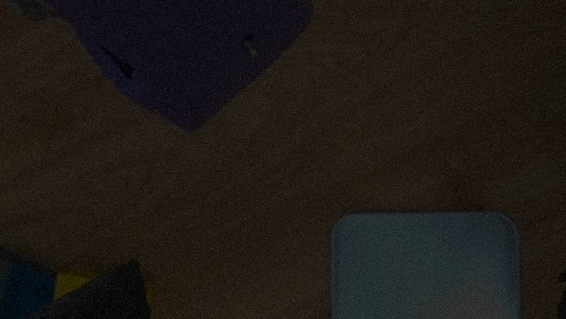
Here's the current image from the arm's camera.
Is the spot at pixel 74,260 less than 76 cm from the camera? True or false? true
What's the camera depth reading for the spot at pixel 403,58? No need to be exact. 39 cm
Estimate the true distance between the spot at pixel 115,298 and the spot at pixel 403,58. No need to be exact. 29 cm
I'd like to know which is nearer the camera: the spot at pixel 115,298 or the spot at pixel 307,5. the spot at pixel 115,298
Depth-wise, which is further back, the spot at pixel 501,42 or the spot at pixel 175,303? the spot at pixel 175,303
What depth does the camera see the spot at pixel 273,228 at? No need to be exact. 41 cm
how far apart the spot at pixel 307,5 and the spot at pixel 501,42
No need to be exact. 11 cm
